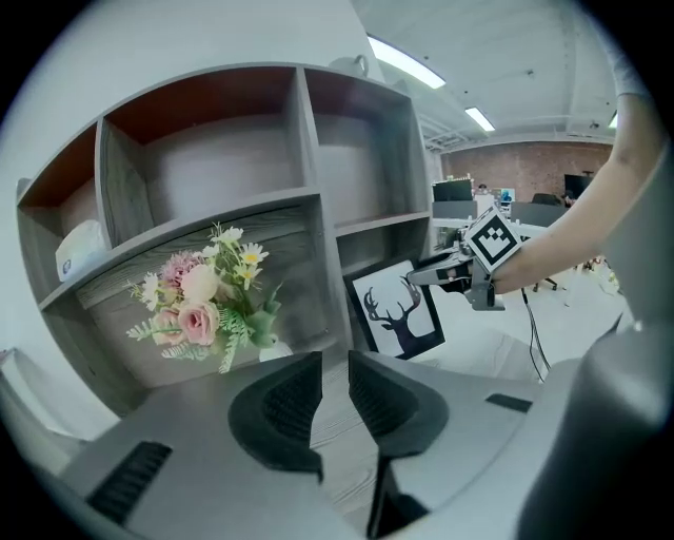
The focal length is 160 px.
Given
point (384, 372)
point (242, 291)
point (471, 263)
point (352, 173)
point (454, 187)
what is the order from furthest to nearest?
point (454, 187), point (352, 173), point (471, 263), point (242, 291), point (384, 372)

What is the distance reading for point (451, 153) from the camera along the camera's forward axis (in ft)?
10.307

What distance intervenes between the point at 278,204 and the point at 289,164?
136mm

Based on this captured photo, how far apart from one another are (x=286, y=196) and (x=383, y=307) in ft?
0.818

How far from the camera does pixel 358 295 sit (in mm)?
299

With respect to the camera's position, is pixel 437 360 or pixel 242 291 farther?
pixel 437 360

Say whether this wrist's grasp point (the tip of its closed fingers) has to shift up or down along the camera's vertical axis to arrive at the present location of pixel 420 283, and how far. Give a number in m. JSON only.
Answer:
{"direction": "up", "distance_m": 0.032}

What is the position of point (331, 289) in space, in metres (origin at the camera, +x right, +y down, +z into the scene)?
(-0.008, 0.033, 0.291)

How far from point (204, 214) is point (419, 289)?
14.09 inches

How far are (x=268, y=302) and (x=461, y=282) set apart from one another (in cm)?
31.7

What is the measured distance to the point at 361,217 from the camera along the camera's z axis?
0.395 metres

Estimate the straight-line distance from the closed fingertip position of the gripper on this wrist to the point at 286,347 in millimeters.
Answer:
200

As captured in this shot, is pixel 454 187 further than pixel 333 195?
Yes

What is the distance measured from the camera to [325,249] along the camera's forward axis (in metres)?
0.253

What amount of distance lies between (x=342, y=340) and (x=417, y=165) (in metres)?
0.426

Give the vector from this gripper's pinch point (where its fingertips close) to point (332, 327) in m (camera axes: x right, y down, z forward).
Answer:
(-0.016, 0.082, 0.260)

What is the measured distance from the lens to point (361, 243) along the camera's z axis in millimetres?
416

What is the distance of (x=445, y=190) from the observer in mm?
1821

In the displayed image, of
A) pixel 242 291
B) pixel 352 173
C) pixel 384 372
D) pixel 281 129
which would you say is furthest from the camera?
pixel 352 173

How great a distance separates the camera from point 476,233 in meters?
0.176

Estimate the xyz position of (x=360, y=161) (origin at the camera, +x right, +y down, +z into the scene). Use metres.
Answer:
(0.064, -0.277, 0.354)

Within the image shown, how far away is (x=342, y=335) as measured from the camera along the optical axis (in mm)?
316

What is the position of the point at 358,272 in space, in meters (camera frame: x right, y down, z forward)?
(0.044, 0.002, 0.300)

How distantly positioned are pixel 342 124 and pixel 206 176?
32.6 cm

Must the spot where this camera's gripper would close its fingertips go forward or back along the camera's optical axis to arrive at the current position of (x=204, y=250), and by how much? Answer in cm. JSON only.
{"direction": "forward", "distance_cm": 3.1}

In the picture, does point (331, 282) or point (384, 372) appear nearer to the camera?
point (384, 372)

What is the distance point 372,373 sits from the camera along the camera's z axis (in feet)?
0.266
